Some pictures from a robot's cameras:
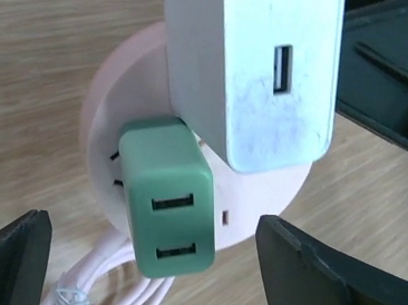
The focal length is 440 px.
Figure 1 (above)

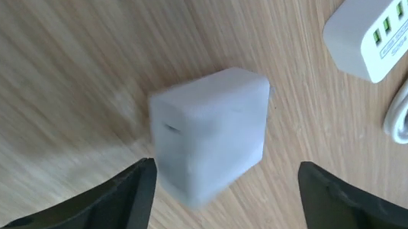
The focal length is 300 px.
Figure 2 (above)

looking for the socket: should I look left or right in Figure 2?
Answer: Right
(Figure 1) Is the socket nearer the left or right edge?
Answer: Left
